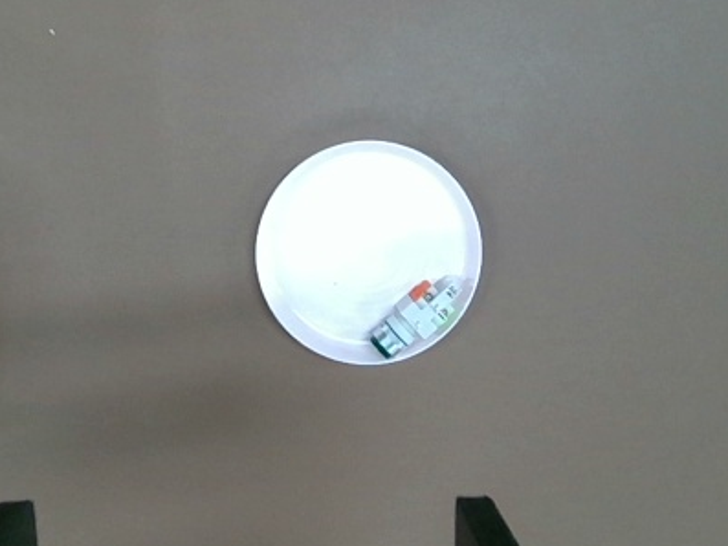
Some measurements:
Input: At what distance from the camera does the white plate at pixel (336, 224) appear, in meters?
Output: 0.591
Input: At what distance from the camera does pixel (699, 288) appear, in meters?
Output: 0.623
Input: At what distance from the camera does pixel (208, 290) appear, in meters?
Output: 0.595
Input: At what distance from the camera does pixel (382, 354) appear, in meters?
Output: 0.598
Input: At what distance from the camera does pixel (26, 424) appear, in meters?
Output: 0.600
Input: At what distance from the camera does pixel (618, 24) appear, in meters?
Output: 0.588
